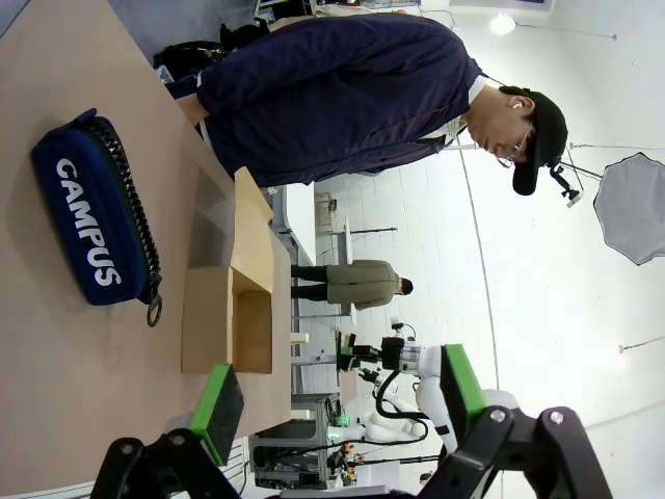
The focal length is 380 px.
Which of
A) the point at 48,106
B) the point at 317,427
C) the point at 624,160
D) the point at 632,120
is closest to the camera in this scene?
the point at 48,106

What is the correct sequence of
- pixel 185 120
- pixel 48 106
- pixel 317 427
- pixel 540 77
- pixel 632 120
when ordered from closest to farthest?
pixel 48 106
pixel 185 120
pixel 317 427
pixel 632 120
pixel 540 77

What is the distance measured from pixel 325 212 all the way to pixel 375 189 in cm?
91.1

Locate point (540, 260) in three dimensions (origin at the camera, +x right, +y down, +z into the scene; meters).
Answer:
(2.508, 0.063, 4.071)

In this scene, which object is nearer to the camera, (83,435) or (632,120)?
(83,435)

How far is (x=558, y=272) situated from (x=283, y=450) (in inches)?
143.56

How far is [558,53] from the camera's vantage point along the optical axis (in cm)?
420.5

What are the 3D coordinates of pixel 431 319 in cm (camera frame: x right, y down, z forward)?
(112.7, 73.6, 415.7)

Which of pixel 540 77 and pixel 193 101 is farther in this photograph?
pixel 540 77

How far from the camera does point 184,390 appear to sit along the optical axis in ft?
1.88

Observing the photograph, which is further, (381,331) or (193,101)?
(381,331)

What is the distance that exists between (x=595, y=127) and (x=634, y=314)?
2437 millimetres

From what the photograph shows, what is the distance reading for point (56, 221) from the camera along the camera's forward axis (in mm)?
322

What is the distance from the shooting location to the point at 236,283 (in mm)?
741

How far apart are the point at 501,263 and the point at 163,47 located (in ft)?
13.18

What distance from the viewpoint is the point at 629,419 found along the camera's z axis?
3.28 m

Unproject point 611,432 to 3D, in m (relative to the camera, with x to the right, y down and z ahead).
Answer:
(3.414, 2.179, 3.319)

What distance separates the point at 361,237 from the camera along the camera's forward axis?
4550 millimetres

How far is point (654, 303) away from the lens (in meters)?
3.49

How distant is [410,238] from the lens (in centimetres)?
442.8

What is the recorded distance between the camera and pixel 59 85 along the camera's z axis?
31.4 cm

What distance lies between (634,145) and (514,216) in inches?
77.78

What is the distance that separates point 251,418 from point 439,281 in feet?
12.08
